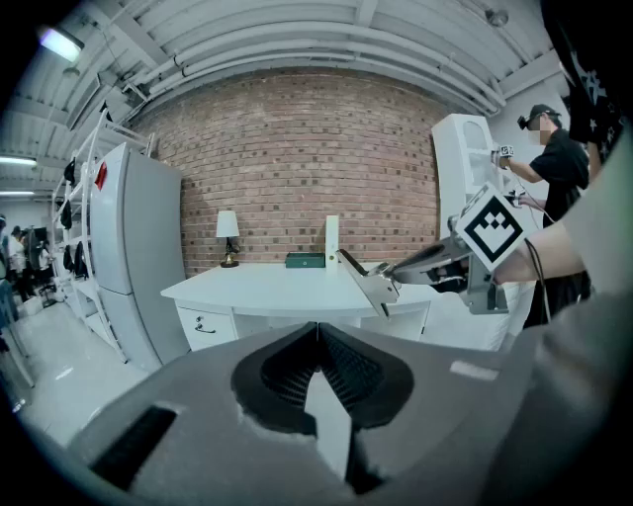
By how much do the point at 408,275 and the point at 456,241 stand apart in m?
0.08

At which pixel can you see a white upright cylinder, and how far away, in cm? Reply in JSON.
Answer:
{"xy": [331, 241], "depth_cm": 82.3}

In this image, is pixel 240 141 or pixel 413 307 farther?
pixel 240 141

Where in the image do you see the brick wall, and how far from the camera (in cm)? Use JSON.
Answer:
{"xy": [296, 159], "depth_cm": 98.1}

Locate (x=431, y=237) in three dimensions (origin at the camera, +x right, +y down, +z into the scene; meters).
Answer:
(0.996, -0.118, 1.116)

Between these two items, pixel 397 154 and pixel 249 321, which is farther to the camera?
pixel 397 154

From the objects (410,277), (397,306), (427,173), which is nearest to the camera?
(410,277)

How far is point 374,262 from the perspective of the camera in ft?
3.63

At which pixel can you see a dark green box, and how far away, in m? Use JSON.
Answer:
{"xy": [305, 260], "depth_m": 0.933}

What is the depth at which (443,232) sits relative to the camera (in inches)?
39.95

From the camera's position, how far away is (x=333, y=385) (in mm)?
83

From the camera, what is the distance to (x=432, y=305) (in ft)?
1.77

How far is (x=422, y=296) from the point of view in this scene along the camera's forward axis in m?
0.56

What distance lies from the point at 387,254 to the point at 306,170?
88.3cm

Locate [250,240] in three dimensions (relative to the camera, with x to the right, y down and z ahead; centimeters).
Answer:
(-49.2, -7.8, 104.6)

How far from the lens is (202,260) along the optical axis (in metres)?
1.05

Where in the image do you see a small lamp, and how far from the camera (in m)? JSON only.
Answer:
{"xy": [228, 228], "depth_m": 0.901}

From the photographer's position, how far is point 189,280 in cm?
65.4

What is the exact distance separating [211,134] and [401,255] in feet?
6.16

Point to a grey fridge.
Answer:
(137, 247)

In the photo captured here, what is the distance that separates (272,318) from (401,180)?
4.210 feet

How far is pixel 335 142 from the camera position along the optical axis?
0.98 metres
